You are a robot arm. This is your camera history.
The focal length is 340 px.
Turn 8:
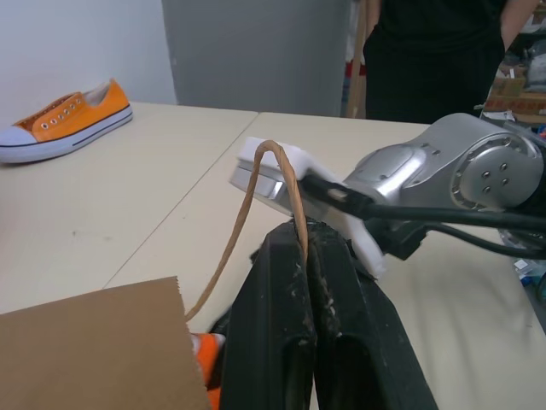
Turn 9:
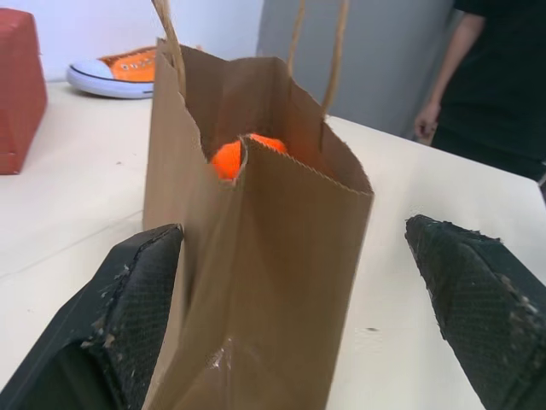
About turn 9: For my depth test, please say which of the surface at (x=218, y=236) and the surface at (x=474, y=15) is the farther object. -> Looking at the surface at (x=218, y=236) and the surface at (x=474, y=15), the one further back is the surface at (x=474, y=15).
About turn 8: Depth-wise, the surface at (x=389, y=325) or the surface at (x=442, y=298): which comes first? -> Of the surface at (x=389, y=325) and the surface at (x=442, y=298), the lower depth value goes to the surface at (x=389, y=325).
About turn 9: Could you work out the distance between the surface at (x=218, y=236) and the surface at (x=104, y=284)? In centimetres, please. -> In the real scene, the surface at (x=218, y=236) and the surface at (x=104, y=284) are separated by 3.3 centimetres, point to point.
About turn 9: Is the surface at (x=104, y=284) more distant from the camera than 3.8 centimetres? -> Yes
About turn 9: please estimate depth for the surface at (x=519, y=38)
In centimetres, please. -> Along the camera's viewing axis, the surface at (x=519, y=38) is 83.9 centimetres out.
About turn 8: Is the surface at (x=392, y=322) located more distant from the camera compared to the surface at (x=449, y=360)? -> No
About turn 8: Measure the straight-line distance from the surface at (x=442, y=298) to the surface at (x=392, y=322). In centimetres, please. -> Measured in 3D, the distance from the surface at (x=442, y=298) to the surface at (x=392, y=322) is 30.0 centimetres.
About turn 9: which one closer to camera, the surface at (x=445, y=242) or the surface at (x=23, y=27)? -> Between the surface at (x=445, y=242) and the surface at (x=23, y=27), the one closer to the camera is the surface at (x=445, y=242).
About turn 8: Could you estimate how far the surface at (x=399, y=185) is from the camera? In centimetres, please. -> Along the camera's viewing axis, the surface at (x=399, y=185) is 20.3 centimetres out.
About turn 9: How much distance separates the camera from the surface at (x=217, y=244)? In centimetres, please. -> The surface at (x=217, y=244) lies at roughly 9.3 centimetres from the camera.
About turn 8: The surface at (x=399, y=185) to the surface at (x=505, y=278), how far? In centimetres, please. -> The distance from the surface at (x=399, y=185) to the surface at (x=505, y=278) is 22.7 centimetres.
